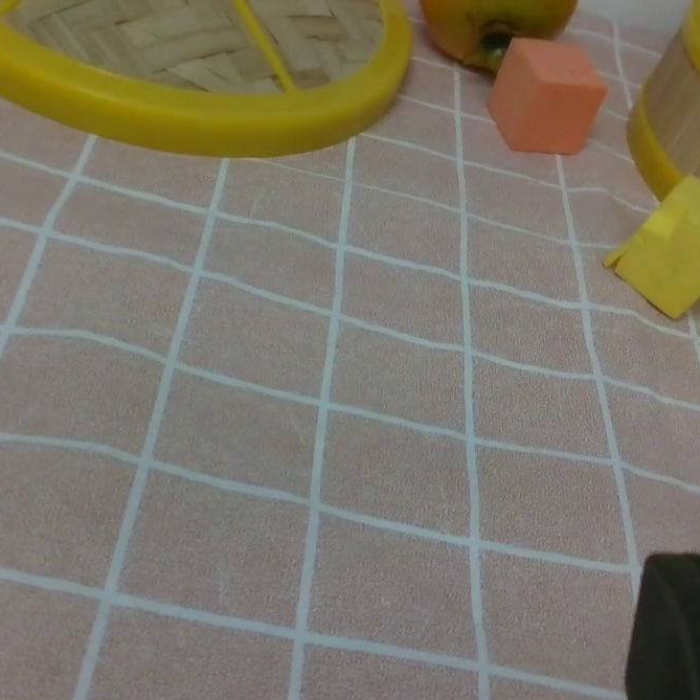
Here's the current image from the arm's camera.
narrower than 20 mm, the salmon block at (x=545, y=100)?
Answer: no
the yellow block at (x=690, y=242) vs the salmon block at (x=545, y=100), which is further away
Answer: the salmon block
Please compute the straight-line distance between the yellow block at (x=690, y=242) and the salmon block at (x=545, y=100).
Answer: 9.7 cm
